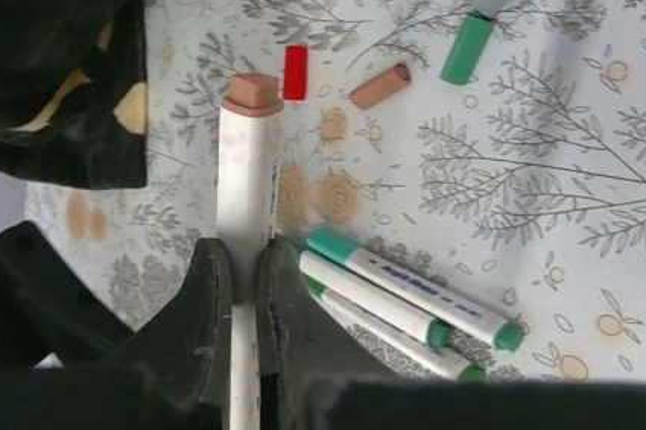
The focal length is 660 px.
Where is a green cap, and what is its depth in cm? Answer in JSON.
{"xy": [473, 35], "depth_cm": 28.2}
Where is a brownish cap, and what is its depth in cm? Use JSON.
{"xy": [392, 81], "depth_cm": 31.5}
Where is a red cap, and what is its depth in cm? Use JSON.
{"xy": [294, 55], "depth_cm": 36.9}
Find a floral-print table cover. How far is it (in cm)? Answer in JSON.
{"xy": [639, 187], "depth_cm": 24.1}
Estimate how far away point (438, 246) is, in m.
0.308
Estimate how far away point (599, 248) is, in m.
0.252
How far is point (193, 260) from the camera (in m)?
0.123
